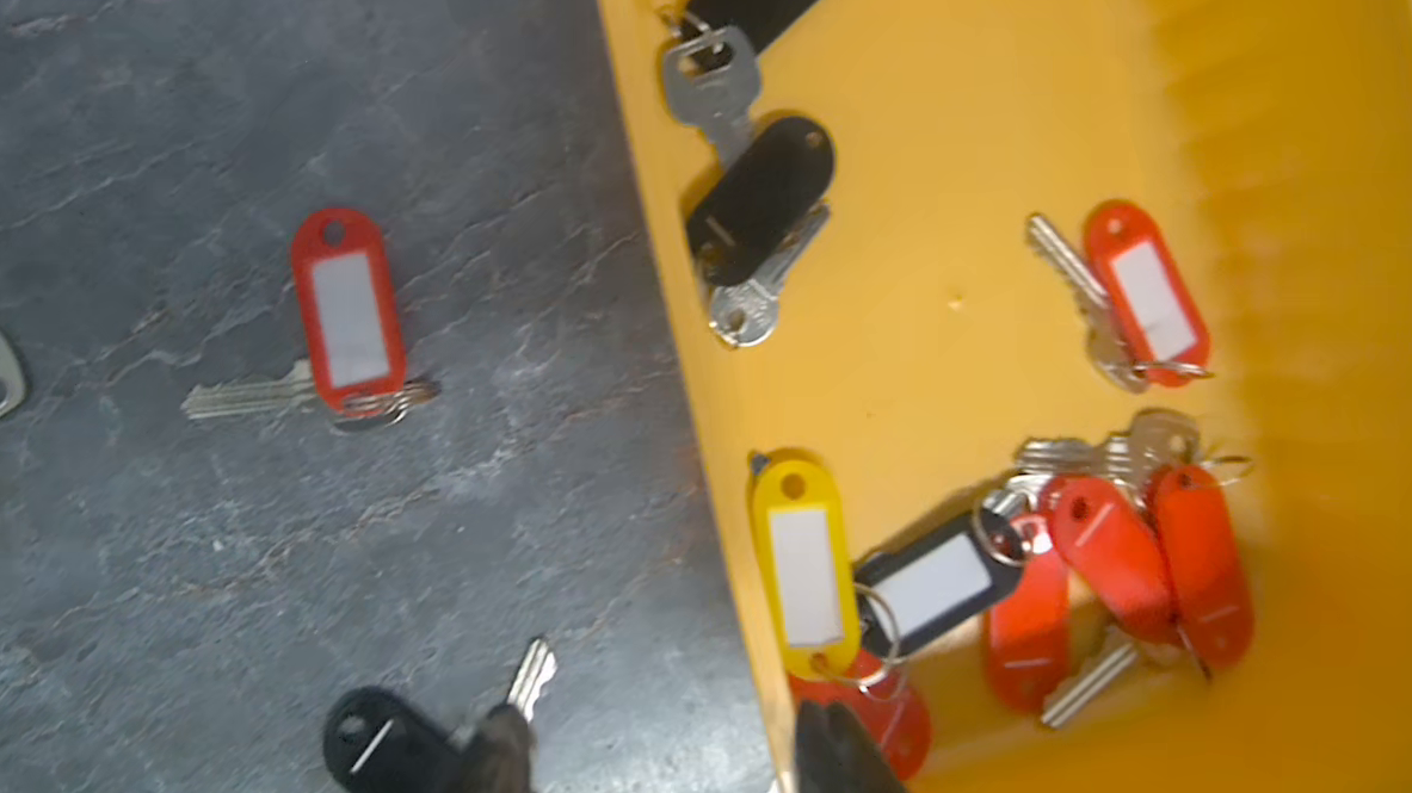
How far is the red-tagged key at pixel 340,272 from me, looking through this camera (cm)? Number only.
19.9
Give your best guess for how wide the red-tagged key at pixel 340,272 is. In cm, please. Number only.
2.2
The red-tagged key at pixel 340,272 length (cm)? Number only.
4.7
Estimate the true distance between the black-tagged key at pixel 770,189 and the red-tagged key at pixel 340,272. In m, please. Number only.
0.110
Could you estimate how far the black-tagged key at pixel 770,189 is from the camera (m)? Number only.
0.206
